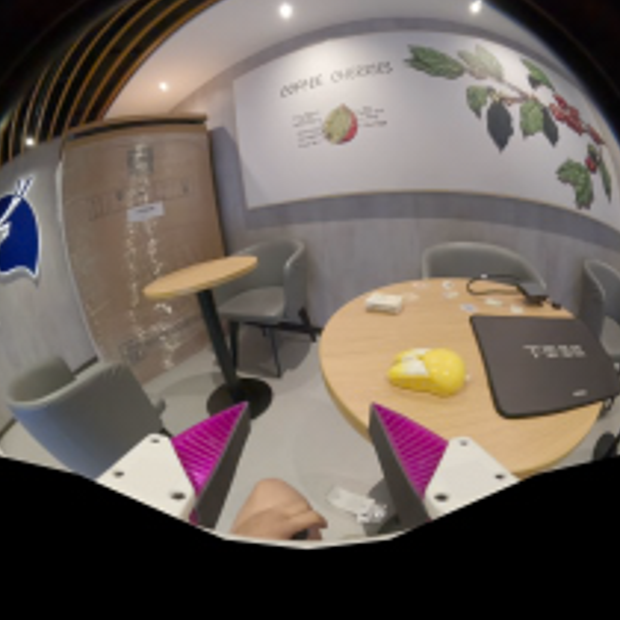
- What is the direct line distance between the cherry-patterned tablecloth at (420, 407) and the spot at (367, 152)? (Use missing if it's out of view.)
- missing
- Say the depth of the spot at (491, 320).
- 0.371 meters
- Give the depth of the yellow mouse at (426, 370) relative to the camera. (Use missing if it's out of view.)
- 0.257 meters
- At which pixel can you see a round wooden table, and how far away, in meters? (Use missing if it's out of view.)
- (376, 335), 0.401 meters
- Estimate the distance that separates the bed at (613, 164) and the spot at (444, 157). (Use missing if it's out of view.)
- missing
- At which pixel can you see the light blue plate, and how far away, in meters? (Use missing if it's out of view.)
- missing
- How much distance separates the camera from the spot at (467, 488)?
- 0.060 meters
